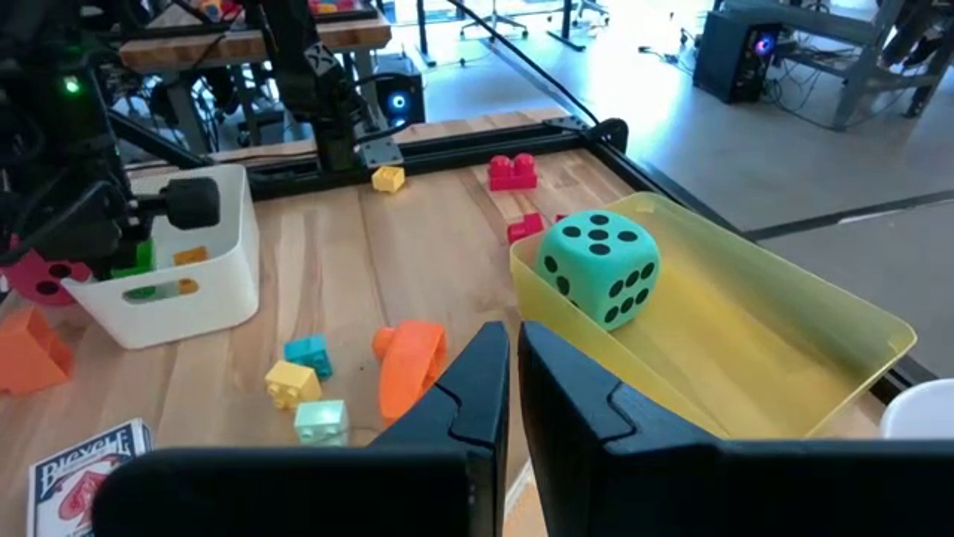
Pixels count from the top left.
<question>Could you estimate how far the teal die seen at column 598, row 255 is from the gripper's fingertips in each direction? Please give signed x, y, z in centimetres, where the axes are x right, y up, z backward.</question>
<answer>(8.8, 2.7, -27.8)</answer>
